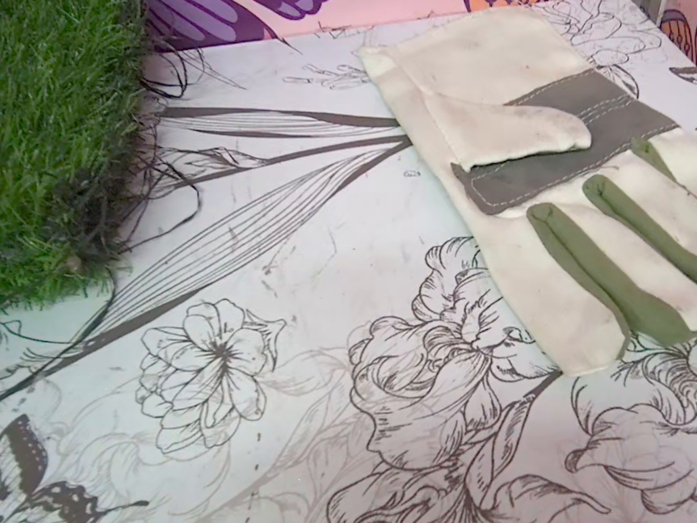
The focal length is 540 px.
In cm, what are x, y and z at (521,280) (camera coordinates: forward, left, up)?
(22.0, -7.3, -0.7)

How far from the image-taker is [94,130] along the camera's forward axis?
0.296m

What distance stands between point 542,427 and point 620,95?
0.640 feet

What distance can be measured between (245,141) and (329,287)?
0.378 ft

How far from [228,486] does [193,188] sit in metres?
0.151

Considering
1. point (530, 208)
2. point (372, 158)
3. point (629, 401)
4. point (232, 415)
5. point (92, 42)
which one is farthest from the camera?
point (92, 42)

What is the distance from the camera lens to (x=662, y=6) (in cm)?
40.2

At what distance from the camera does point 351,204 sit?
0.279 m

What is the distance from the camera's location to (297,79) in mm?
361

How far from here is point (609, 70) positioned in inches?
12.57

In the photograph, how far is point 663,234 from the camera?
0.213 meters

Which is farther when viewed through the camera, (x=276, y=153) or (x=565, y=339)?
(x=276, y=153)

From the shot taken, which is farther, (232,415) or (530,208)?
(530,208)

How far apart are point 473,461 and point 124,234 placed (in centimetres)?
19.3

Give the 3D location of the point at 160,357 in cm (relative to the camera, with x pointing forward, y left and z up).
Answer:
(23.9, 7.0, -3.6)

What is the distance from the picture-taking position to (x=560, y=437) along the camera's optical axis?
18.0 cm

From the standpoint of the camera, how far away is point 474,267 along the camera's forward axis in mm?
239

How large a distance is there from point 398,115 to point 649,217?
5.77 inches

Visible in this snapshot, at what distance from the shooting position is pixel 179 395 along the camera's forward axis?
0.226 m

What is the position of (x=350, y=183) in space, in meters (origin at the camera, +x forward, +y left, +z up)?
(0.289, -0.003, 0.037)

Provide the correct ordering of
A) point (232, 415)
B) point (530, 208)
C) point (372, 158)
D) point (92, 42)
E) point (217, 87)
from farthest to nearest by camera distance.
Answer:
point (217, 87), point (92, 42), point (372, 158), point (530, 208), point (232, 415)

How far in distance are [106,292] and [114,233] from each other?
0.031m
